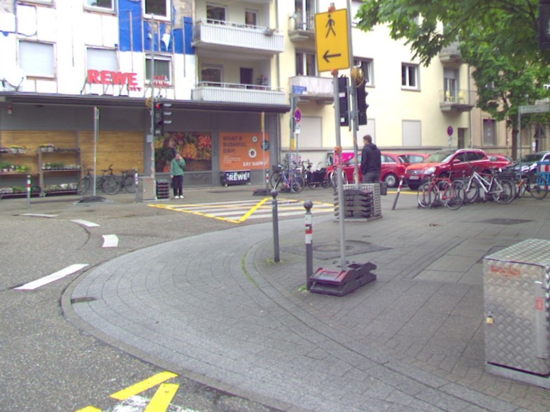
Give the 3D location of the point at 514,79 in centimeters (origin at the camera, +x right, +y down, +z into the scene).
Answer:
(1393, -710, 3109)

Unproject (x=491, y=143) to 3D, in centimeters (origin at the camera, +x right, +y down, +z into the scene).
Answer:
(1542, -428, 3855)

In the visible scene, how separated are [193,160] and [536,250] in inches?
773

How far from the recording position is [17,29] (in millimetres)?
21562

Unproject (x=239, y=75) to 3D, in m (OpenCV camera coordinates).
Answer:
(-1.75, -6.41, 28.30)

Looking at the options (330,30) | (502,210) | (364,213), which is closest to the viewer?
(330,30)

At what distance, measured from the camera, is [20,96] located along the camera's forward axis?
1984 centimetres

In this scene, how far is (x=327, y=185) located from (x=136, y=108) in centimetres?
827

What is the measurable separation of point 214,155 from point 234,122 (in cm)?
186

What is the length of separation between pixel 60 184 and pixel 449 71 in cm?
2494

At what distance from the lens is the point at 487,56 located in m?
14.4

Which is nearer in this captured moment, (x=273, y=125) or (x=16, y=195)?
(x=16, y=195)

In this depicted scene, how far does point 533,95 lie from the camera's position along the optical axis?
29.3m

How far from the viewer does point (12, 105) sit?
20.1m

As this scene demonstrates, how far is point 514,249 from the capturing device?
790 centimetres

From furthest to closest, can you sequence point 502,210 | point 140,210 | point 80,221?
1. point 140,210
2. point 80,221
3. point 502,210

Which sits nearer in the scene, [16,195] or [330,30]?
[330,30]

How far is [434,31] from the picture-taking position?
7.24 metres

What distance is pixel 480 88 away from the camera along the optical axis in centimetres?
3106

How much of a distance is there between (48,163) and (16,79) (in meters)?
3.23

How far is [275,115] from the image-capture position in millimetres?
26028

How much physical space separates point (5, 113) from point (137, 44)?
5849mm

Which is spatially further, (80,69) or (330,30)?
(80,69)
